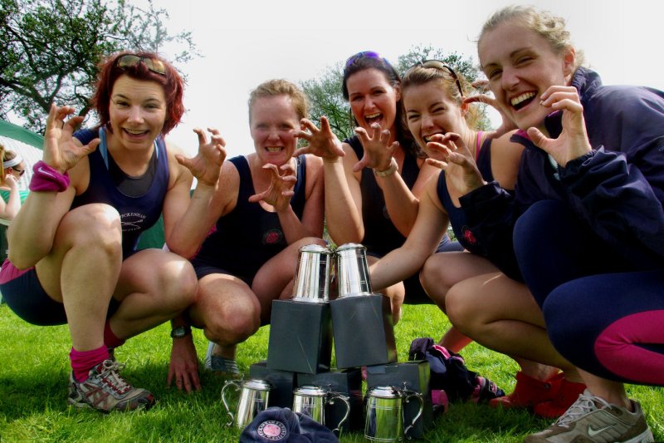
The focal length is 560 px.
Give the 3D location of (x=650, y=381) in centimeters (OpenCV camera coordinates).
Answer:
(107, 54, 188)

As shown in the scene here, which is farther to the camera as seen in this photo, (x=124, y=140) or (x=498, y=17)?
(x=124, y=140)

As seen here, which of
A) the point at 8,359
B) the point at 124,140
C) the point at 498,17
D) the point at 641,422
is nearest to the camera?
the point at 641,422

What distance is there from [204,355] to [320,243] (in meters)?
1.63

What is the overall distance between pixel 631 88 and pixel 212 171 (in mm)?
2109

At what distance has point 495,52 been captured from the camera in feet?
7.84

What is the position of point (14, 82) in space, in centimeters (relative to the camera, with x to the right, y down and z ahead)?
(-1227, -536, 2152)

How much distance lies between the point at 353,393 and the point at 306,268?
59 centimetres

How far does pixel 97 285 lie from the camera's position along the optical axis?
275cm

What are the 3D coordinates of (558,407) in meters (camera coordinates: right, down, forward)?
(1.02, 0.84, 2.51)

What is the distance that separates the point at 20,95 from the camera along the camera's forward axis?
72.8ft

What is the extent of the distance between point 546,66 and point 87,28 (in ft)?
76.7

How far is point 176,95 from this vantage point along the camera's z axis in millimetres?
3340

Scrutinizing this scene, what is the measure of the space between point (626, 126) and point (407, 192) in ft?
4.93

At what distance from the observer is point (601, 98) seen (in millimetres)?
2125

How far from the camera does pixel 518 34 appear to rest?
2.34 metres

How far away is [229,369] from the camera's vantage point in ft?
11.2

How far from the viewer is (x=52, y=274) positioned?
2859mm

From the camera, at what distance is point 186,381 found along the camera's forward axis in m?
3.12

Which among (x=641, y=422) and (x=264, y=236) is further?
(x=264, y=236)

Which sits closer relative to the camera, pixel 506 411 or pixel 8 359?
pixel 506 411

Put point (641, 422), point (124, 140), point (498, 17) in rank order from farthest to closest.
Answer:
point (124, 140)
point (498, 17)
point (641, 422)

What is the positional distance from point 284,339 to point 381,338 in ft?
1.36
